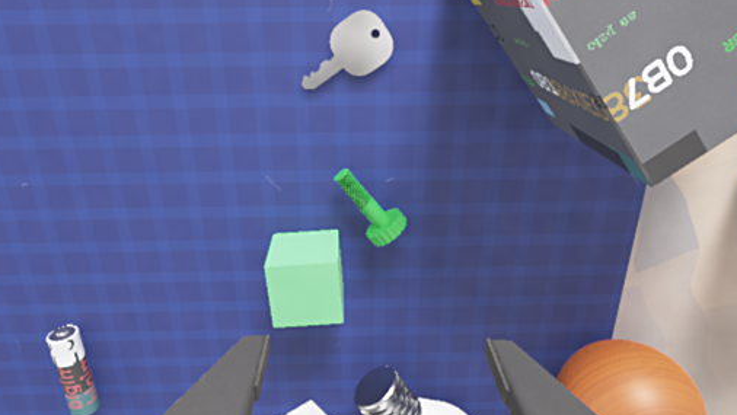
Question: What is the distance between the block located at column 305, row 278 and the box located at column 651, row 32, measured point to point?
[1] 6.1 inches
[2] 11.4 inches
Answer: 1

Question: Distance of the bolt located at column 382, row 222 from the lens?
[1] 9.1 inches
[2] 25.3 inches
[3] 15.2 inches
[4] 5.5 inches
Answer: 1

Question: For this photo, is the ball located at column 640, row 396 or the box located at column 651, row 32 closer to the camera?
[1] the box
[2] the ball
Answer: 1

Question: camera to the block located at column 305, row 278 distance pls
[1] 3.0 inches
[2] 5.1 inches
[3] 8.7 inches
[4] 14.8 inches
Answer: 3

